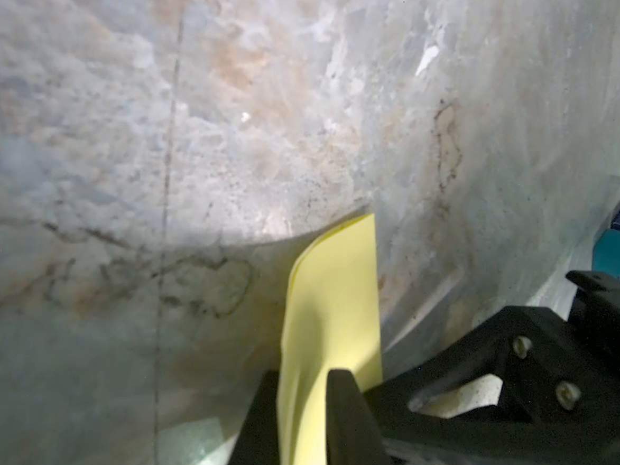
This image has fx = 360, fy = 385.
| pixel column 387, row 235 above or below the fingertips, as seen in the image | above |
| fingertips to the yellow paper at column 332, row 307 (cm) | 2.1 |
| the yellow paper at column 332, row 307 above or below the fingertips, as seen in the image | above |
